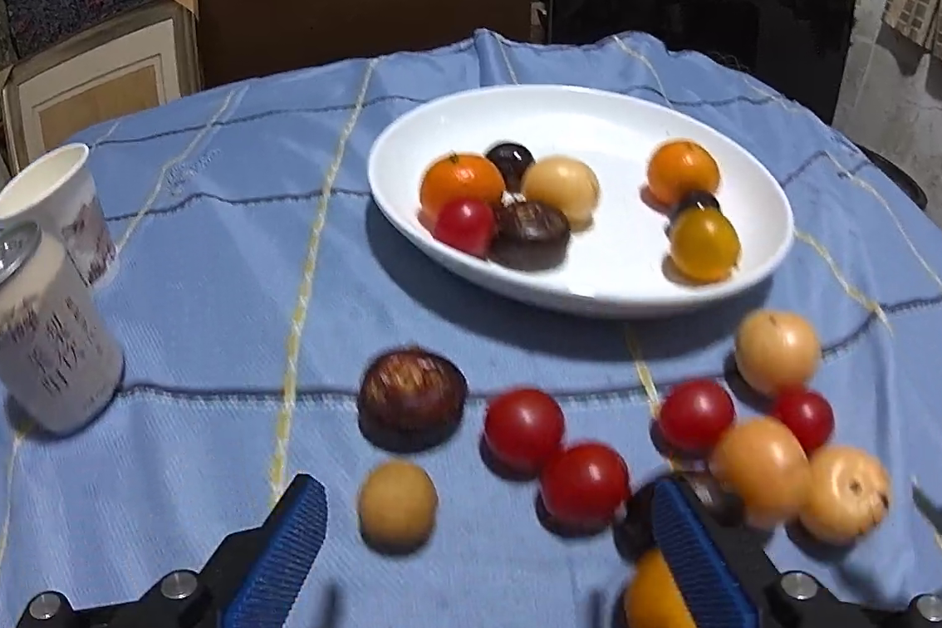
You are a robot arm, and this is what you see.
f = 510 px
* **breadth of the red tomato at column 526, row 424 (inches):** 1.1
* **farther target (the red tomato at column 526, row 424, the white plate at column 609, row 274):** white plate
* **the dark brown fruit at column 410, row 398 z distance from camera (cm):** 18.8
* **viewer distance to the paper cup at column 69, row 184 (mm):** 203
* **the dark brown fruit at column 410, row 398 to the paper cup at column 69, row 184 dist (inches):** 9.2
